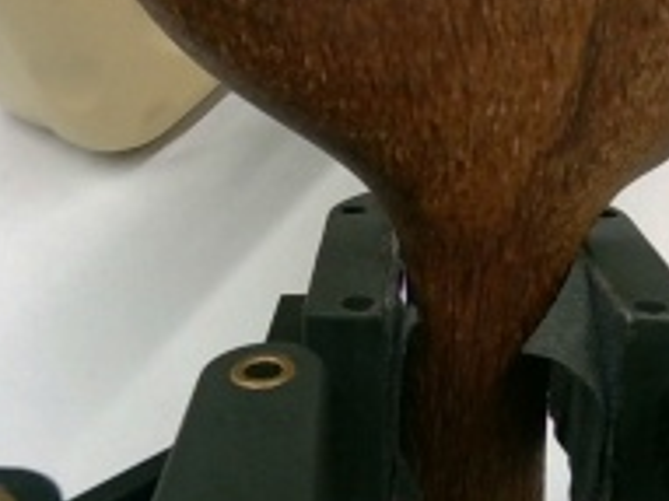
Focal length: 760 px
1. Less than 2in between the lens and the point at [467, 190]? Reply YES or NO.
NO
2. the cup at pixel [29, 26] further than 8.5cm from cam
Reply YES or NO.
YES
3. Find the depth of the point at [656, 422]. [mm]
74mm
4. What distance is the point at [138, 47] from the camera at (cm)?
22cm
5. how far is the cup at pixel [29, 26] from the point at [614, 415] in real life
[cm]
18cm
